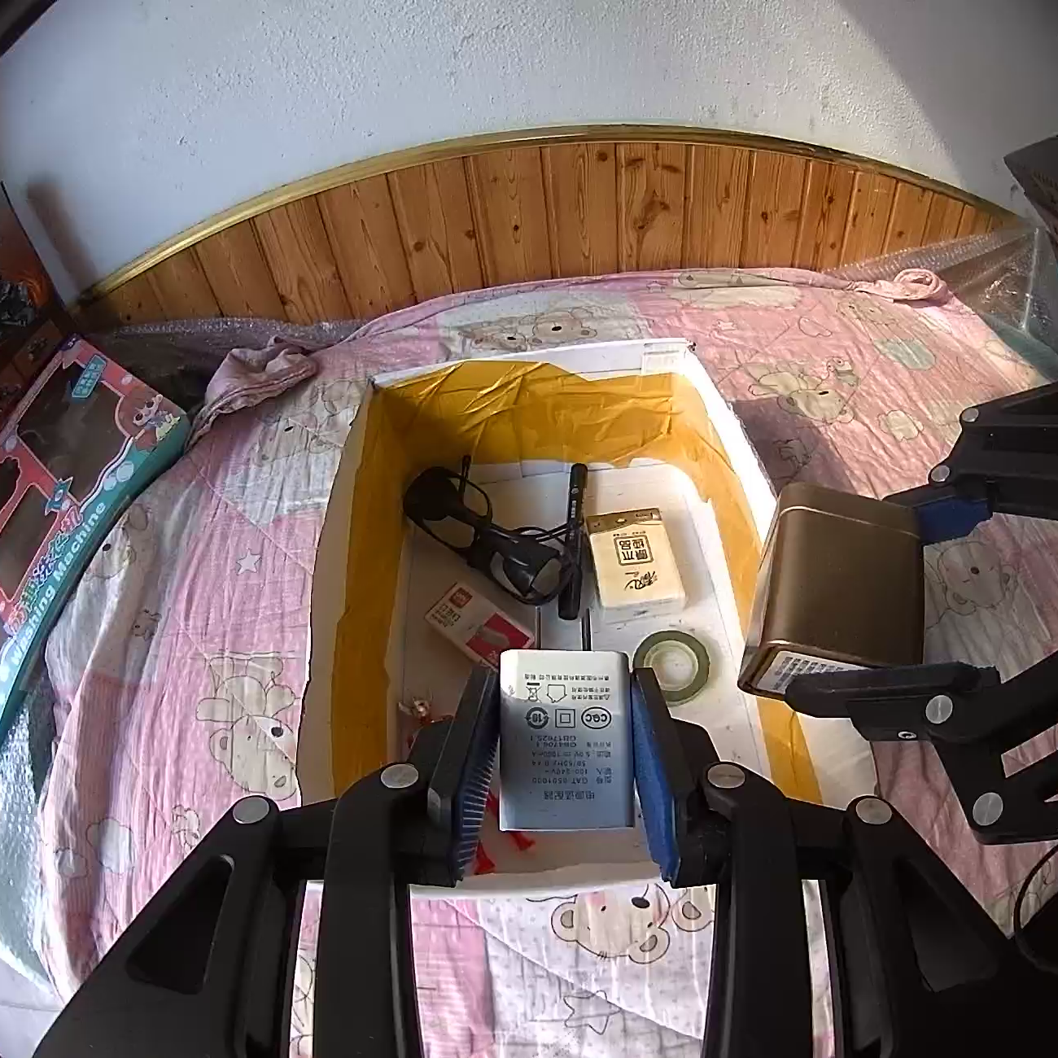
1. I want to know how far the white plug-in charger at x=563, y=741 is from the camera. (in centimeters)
Its depth is about 10.5 cm.
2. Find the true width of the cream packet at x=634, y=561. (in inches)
It measures about 2.2 in.
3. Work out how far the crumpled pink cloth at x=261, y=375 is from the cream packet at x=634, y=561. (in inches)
About 19.7 in, straight-line.
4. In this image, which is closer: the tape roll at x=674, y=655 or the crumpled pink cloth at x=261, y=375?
Going with the tape roll.
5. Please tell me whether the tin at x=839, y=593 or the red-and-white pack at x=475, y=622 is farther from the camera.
The red-and-white pack.
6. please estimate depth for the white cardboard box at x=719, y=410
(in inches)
Depth: 11.0 in.
